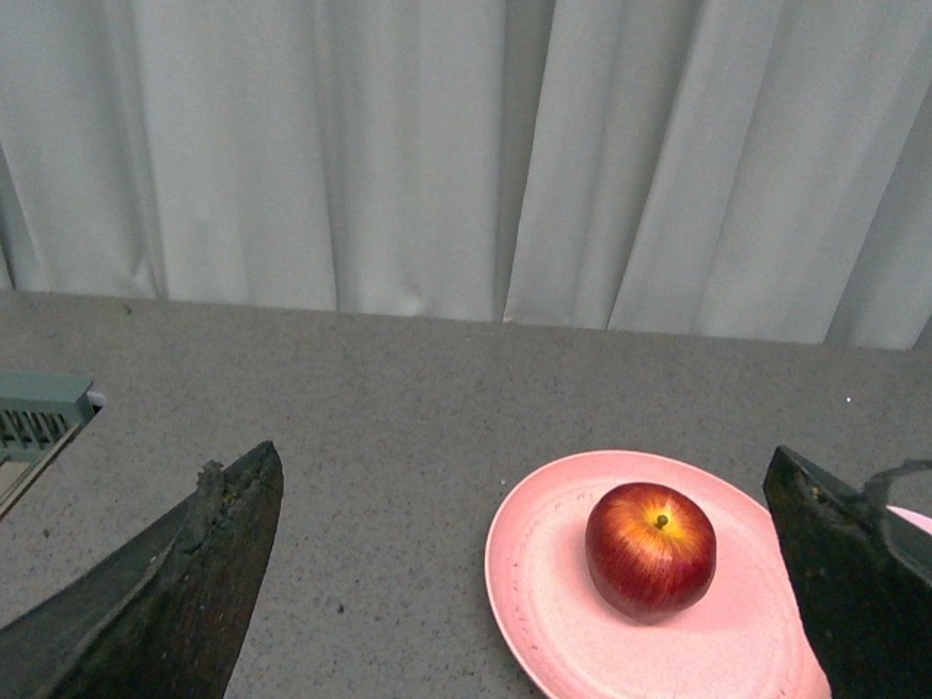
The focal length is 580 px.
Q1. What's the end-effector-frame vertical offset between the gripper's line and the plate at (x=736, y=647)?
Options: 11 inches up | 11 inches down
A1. 11 inches down

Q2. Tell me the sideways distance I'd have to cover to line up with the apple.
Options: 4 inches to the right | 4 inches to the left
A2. 4 inches to the right

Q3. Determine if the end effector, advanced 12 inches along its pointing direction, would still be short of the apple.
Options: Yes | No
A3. No

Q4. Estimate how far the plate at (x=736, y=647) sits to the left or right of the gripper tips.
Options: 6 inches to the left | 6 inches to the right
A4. 6 inches to the right

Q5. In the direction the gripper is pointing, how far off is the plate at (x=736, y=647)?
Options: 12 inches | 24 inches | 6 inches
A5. 6 inches

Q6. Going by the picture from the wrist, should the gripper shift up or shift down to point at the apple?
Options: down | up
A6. down

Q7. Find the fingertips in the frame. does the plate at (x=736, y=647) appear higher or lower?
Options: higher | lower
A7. lower

